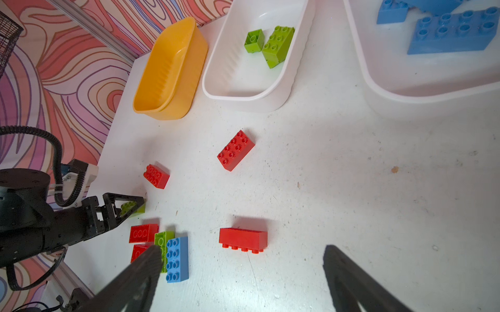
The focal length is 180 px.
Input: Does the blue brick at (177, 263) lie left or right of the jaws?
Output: left
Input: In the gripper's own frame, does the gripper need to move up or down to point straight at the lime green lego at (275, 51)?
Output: up
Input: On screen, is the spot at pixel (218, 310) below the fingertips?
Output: yes
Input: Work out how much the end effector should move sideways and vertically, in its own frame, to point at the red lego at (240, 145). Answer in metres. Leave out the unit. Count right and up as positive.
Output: [0.003, -0.033]
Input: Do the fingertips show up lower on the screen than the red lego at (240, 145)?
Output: yes
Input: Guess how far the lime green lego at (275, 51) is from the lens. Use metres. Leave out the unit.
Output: 0.286
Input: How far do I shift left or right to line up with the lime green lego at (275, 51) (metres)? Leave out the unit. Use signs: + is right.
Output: 0.061
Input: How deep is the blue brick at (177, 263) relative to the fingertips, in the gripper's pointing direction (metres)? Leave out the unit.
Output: 0.125
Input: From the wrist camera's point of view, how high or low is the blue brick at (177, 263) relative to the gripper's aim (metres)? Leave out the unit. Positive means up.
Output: -0.197
